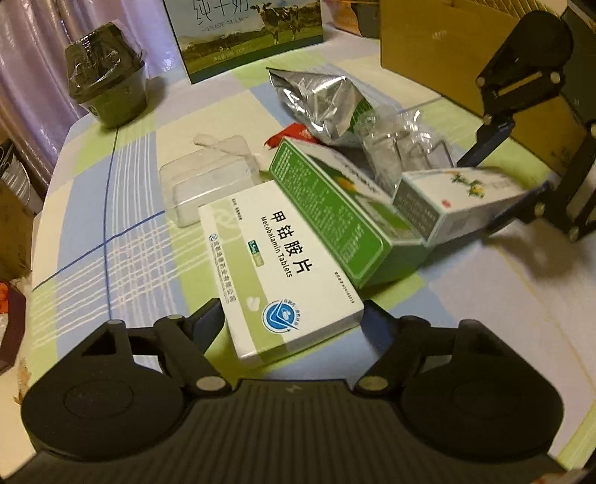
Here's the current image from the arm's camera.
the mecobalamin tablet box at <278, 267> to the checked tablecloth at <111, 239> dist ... 187 millimeters.
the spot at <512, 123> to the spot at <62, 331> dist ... 396 millimeters.
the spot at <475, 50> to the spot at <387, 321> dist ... 317 millimeters.
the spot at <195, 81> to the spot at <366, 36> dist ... 361 millimeters.
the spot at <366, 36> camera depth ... 461 millimeters.
